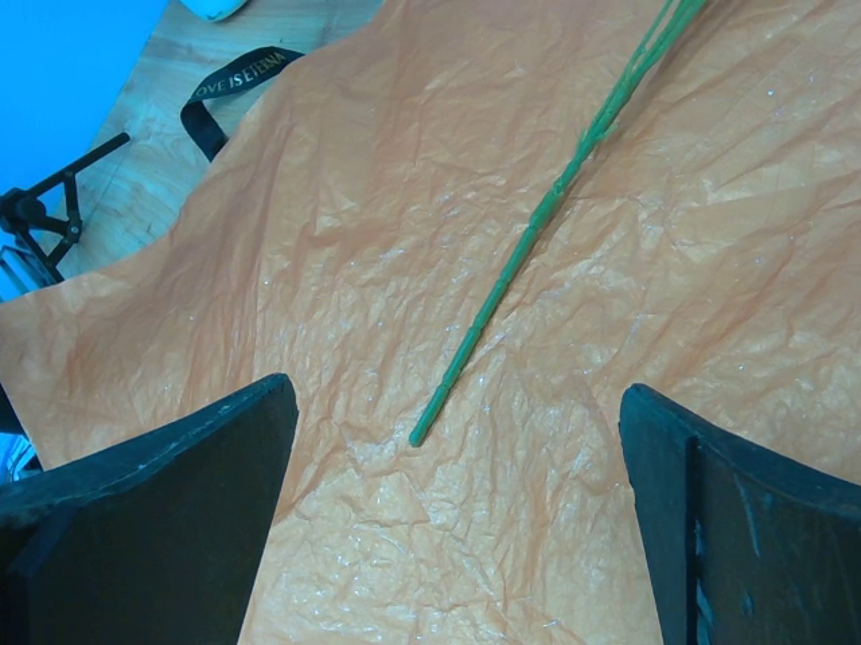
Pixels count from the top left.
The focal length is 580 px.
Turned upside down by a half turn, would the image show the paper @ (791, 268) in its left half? Yes.
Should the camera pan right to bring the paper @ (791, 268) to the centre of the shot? Yes.
